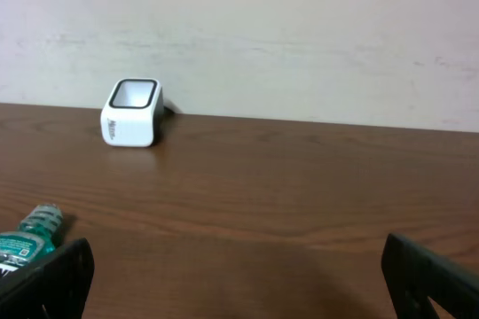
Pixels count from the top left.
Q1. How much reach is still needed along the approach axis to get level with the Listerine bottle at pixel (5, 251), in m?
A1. It's 0.114m.

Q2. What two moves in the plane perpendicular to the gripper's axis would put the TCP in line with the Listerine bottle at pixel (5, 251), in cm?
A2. It's 19.3cm to the left and 10.1cm down.

